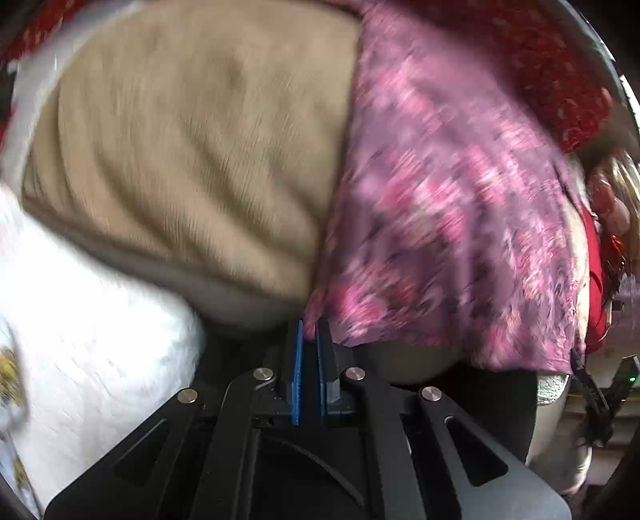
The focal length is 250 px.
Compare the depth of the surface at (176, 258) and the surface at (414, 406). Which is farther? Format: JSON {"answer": "surface at (176, 258)"}
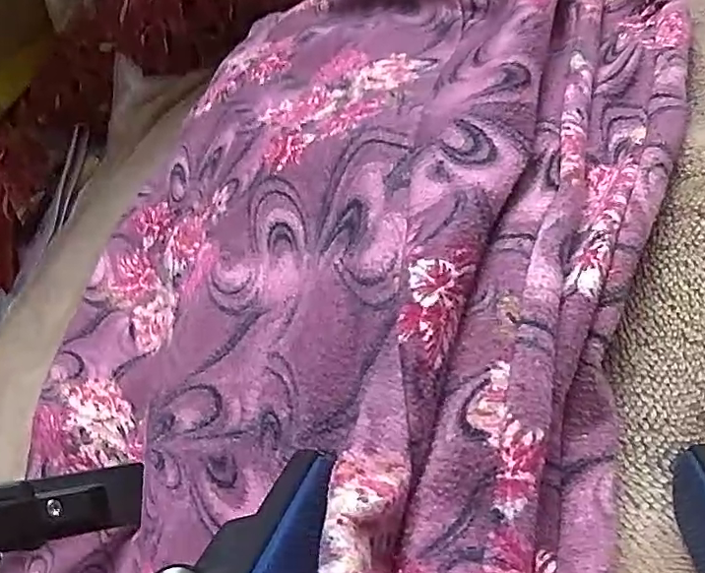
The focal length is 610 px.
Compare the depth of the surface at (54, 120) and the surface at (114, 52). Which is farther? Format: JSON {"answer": "surface at (54, 120)"}
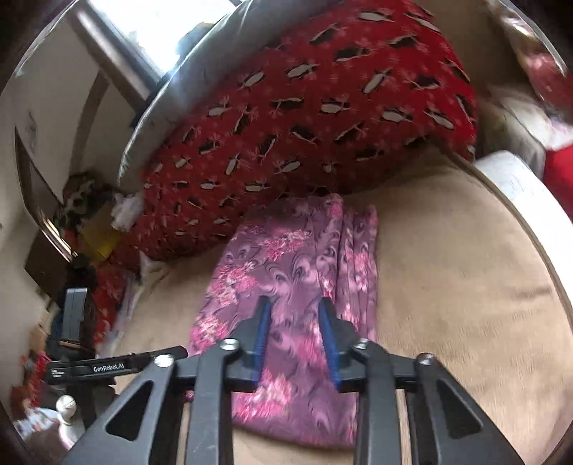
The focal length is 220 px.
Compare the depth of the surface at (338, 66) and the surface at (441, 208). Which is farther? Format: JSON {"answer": "surface at (338, 66)"}
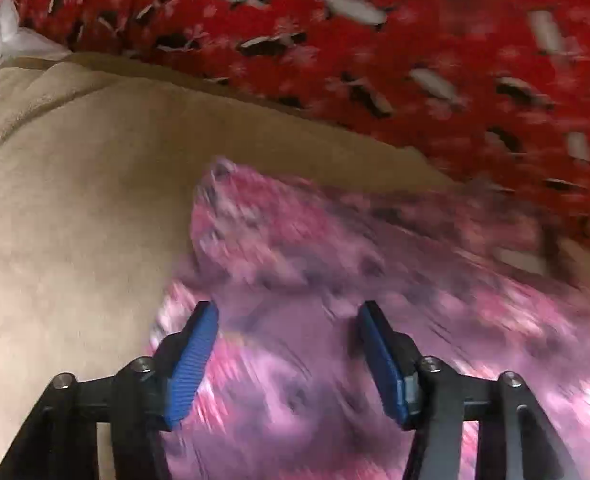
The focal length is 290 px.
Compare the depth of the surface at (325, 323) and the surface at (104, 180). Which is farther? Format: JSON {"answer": "surface at (104, 180)"}
